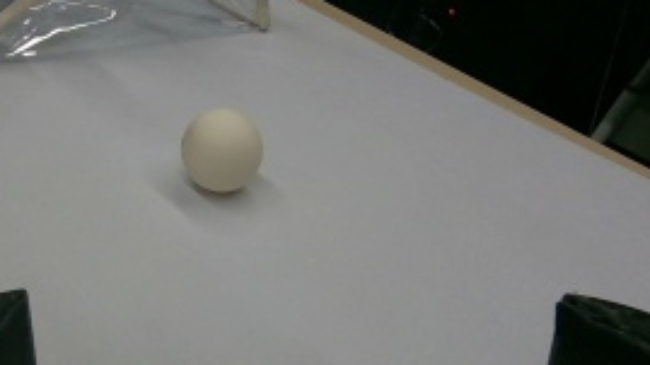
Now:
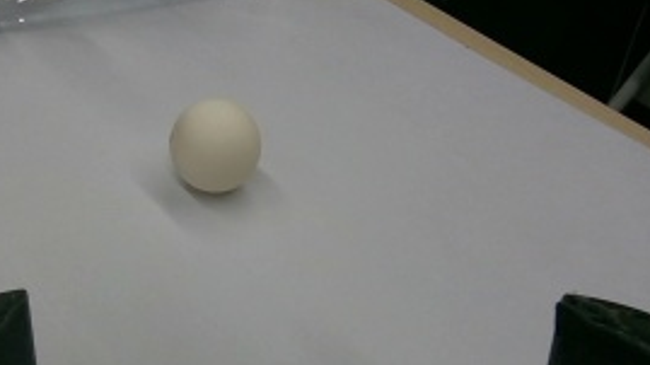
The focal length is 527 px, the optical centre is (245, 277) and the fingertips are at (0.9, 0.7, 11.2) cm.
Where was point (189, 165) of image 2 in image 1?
[199, 166]
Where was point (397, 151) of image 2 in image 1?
[387, 163]
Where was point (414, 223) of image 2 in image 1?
[405, 223]
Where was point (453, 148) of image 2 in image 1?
[437, 161]
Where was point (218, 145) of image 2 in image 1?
[226, 148]
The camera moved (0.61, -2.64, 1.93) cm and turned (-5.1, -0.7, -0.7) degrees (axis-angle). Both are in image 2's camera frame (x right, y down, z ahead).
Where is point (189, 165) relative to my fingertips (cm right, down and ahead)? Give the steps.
Same point in image 1: (199, 166)
Lens distortion: small
Corrected for the turn = (199, 166) rotated by (5.1, 0.7, 0.7) degrees = (206, 116)
Disparity in y = 116 - 165 = -49 px
Pixels from centre = 116 - 277 = -161 px
Depth = (focal length · move down - pixels from centre · move ahead) / disparity = (527 · (-2.64) - (-161) · 1.93) / (-49) = (-1391.28 - (-310.73)) / (-49) = -1080.55 / (-49) = 22.1 cm
Right of the camera = (x - centre x) · depth / focal length = (189 - 245) · 22.1 / 527 = -2.3 cm
Down from the camera = (y - centre y) · depth / focal length = (165 - 277) · 22.1 / 527 = -4.7 cm
Offset = (right, down, depth) - fingertips = (-2.3, -4.7, 22.1) - (0.9, 0.7, 11.2) = (-3.2, -5.4, 10.9) cm
Between the fingers? no
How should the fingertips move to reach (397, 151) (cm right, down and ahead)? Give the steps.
Same point in image 1: (387, 163)
Lens distortion: small
Corrected for the turn = (387, 163) rotated by (5.1, 0.7, 0.7) degrees = (399, 114)
Disparity in y = 114 - 151 = -37 px
Pixels from centre = 114 - 277 = -163 px
Depth = (focal length · move down - pixels from centre · move ahead) / disparity = (527 · (-2.64) - (-163) · 1.93) / (-37) = (-1391.28 - (-314.59)) / (-37) = -1076.69 / (-37) = 29.1 cm
Right of the camera = (x - centre x) · depth / focal length = (397 - 245) · 29.1 / 527 = 8.4 cm
Down from the camera = (y - centre y) · depth / focal length = (151 - 277) · 29.1 / 527 = -7.0 cm
Offset = (right, down, depth) - fingertips = (8.4, -7.0, 29.1) - (0.9, 0.7, 11.2) = (7.5, -7.7, 17.9) cm
Between the fingers? no
